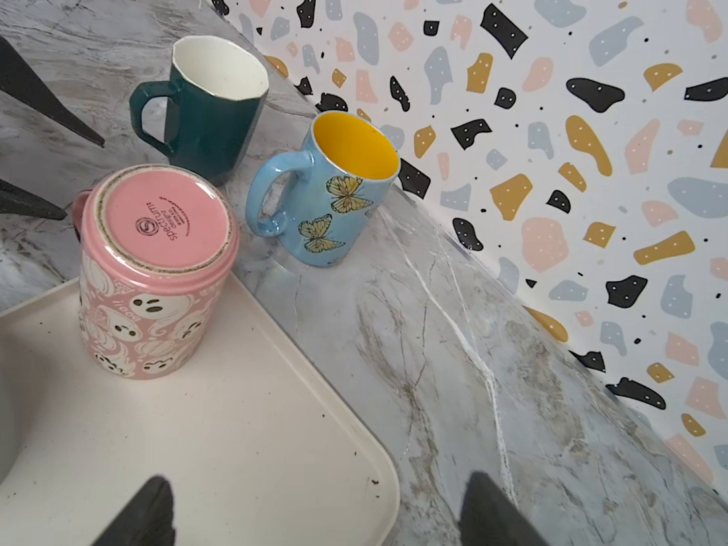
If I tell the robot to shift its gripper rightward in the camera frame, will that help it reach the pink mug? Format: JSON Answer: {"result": "no"}
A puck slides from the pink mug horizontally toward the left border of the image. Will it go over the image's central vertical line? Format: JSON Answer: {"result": "no"}
